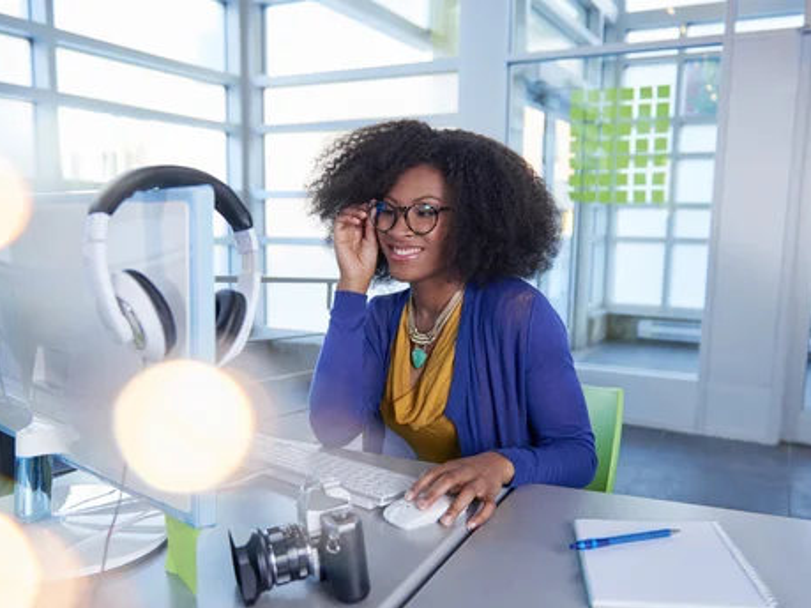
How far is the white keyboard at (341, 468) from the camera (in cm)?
114.8
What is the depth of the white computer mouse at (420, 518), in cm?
96.8
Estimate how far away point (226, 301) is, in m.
0.637
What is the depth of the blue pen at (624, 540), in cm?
89.1
